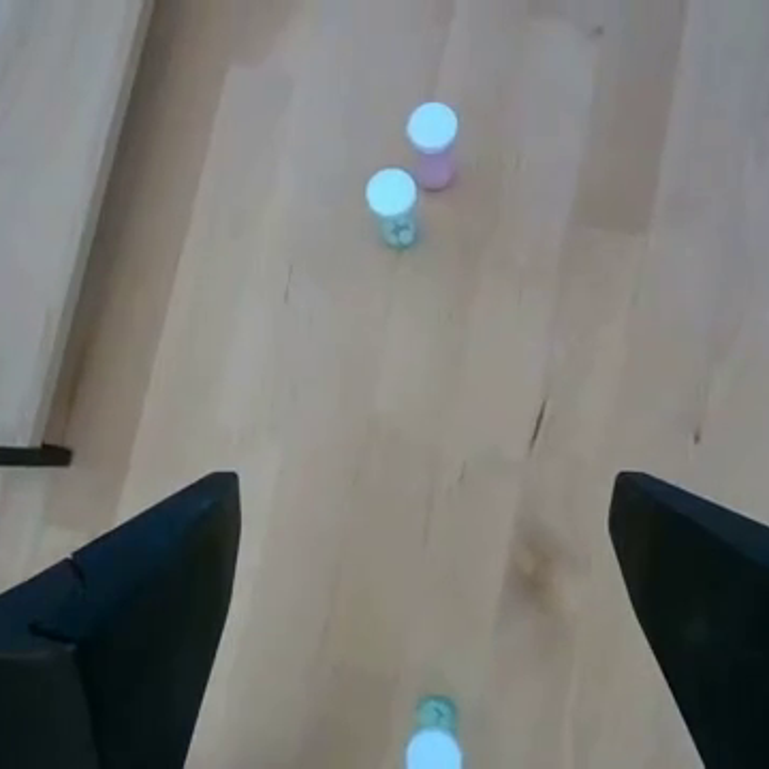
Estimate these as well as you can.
Question: Is the end effector offset to the right relative to the small pale bluish-green bottle located at 434,738?
Answer: nope

Question: Would the gripper be moving away from the pink bottle located at 430,129 if it traveled left?
Answer: yep

Question: With respect to the picture, does the pink bottle located at 430,129 head down or up to reach the small pale bluish-green bottle located at 434,738?
Answer: down

